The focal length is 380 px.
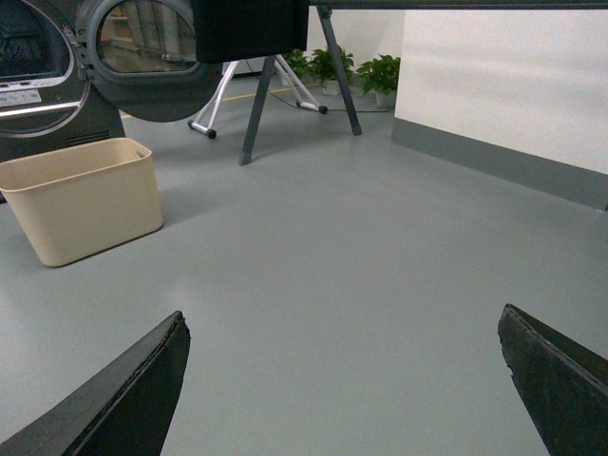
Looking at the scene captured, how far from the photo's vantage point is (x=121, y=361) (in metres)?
0.079

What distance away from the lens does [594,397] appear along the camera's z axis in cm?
7.0

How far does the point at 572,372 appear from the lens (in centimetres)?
7.5

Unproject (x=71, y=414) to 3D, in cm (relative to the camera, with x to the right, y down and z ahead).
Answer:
(-4.1, 3.2, 6.5)

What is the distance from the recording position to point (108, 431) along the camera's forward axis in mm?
67

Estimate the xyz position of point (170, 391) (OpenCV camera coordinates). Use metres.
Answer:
(-0.032, 0.038, 0.089)

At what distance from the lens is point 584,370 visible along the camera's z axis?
73 mm

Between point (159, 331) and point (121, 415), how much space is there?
0.022 meters

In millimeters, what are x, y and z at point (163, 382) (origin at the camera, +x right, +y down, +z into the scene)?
(-32, 34, 85)

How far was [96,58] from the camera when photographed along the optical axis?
1.227 meters

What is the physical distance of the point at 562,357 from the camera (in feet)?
0.253

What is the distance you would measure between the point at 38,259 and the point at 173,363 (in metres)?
1.148

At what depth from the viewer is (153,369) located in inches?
3.15

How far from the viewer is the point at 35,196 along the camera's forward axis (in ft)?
2.965
